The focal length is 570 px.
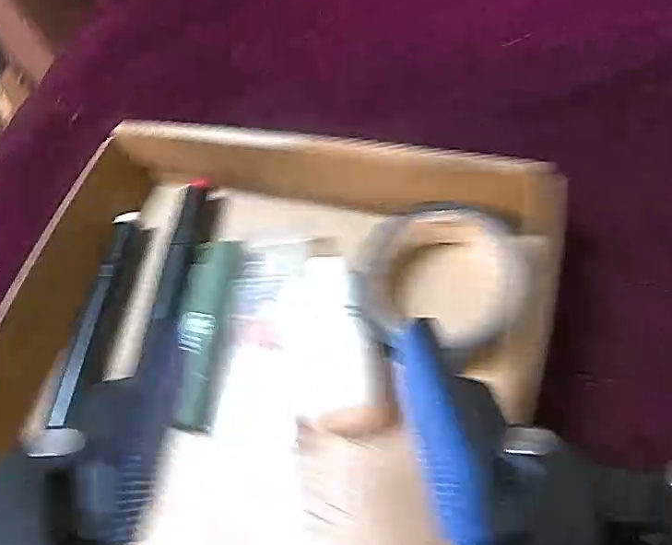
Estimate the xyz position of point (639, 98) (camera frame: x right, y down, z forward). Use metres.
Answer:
(0.130, -0.068, 0.208)

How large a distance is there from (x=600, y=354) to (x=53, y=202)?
11.02 inches

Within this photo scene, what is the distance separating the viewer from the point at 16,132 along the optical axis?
343mm

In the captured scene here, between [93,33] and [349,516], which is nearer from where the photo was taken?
[349,516]

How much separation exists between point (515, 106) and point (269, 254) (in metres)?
0.12

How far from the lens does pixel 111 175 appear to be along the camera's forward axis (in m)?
0.25

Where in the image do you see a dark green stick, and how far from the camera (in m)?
(208, 329), 0.205 m

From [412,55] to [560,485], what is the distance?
231mm

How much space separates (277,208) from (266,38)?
0.413ft

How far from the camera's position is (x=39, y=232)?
0.28 m

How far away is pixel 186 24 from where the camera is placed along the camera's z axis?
0.34 metres

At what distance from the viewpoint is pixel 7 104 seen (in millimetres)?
1304

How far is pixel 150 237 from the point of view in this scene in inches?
10.01

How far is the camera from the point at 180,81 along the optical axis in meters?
0.31

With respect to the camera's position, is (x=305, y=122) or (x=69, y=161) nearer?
(x=305, y=122)

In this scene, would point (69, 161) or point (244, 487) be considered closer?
point (244, 487)

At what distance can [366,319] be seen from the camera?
18.3 centimetres

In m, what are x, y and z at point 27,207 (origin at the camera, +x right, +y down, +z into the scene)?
(-0.180, -0.034, 0.297)
